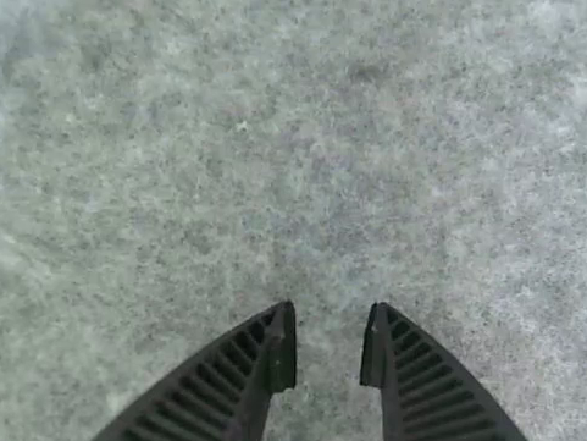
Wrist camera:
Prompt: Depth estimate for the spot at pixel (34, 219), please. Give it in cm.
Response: 13.3

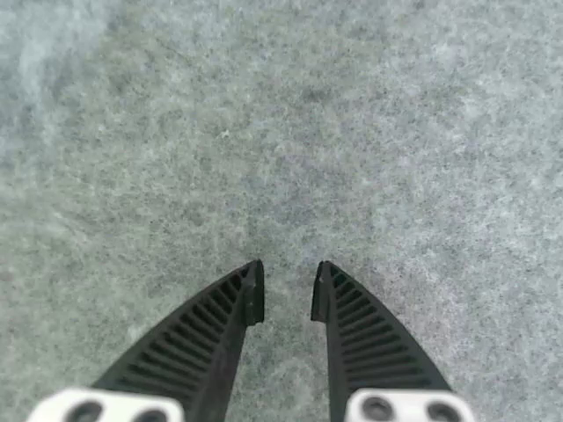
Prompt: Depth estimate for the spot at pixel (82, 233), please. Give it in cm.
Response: 12.8

